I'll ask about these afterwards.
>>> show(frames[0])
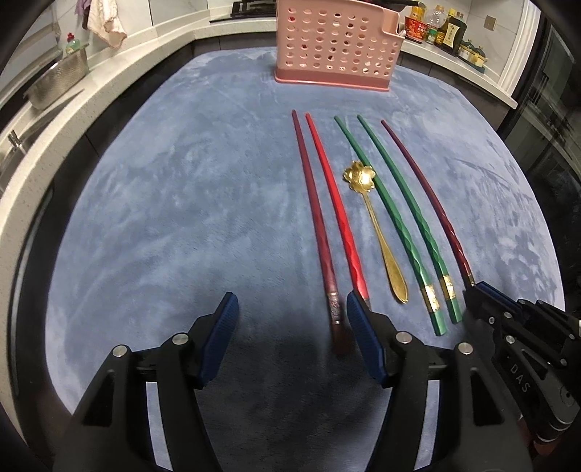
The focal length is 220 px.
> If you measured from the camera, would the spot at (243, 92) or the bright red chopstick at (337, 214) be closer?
The bright red chopstick at (337, 214)
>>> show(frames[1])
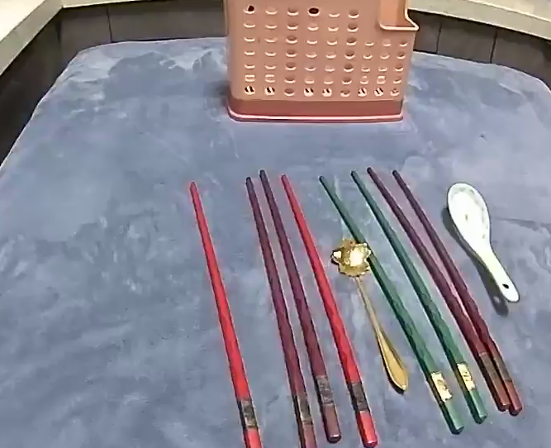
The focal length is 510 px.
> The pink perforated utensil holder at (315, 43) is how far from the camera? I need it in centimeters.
Roughly 46.0 cm
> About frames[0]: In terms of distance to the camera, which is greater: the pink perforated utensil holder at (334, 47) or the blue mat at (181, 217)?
The pink perforated utensil holder
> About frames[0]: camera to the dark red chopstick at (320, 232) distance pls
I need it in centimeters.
Roughly 15.9 cm
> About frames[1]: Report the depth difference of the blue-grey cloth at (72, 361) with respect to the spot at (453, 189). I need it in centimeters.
Roughly -12.4 cm
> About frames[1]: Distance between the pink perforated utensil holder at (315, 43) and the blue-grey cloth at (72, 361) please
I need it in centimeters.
Roughly 35.0 cm
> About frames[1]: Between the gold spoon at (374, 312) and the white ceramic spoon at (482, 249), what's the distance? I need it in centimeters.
Roughly 11.4 cm
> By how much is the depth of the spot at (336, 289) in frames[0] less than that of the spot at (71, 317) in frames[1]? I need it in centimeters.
16.9 cm
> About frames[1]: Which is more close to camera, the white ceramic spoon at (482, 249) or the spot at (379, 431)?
The spot at (379, 431)
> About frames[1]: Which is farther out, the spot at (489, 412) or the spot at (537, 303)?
The spot at (537, 303)
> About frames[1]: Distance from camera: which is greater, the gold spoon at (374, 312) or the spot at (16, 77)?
The spot at (16, 77)
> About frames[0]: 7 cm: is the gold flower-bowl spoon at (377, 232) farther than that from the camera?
Yes
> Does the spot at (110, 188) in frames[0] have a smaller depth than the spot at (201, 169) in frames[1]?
Yes
